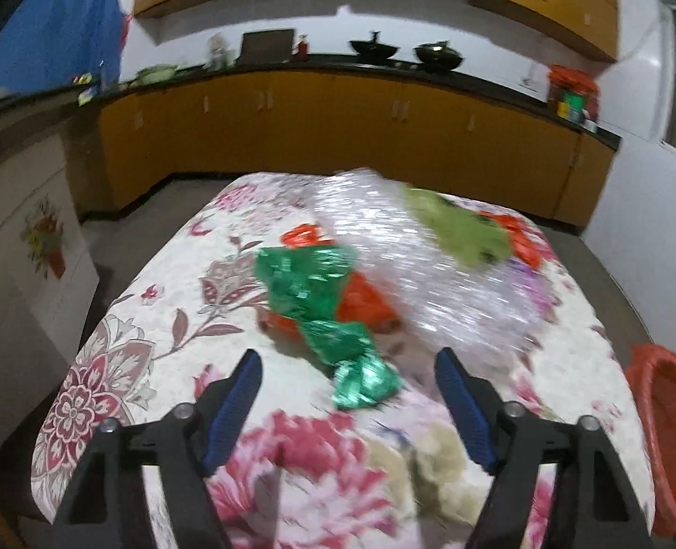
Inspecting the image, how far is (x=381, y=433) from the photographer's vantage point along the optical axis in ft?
0.530

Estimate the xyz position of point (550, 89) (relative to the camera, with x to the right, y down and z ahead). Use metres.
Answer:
(1.560, -1.406, 1.356)

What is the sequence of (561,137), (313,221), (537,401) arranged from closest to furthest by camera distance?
(537,401) < (313,221) < (561,137)

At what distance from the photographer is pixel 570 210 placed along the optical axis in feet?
4.830

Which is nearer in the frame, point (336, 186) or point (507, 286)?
point (507, 286)

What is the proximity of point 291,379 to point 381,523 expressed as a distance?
0.378ft

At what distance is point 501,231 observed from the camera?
0.205 metres

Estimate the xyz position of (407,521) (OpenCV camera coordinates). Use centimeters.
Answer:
(3.8, 14.1, 11.5)

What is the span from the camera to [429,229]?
0.192 metres

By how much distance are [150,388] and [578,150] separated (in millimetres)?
2144

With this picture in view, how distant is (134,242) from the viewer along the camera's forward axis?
1.186 m

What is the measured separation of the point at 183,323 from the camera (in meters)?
0.221

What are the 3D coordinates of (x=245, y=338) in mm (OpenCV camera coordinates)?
(-74, 50, 216)

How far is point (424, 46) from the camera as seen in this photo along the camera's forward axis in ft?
4.086

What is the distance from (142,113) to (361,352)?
1906mm

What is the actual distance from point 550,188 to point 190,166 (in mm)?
2408

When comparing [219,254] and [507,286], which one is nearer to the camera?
[507,286]

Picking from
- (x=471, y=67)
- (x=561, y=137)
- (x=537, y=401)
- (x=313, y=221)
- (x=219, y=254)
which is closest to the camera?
(x=537, y=401)

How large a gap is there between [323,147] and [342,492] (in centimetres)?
165.9

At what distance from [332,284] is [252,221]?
0.205 metres

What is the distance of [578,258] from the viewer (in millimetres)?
1335

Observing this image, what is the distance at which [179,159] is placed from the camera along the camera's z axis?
5.455ft

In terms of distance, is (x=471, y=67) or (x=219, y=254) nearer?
(x=219, y=254)
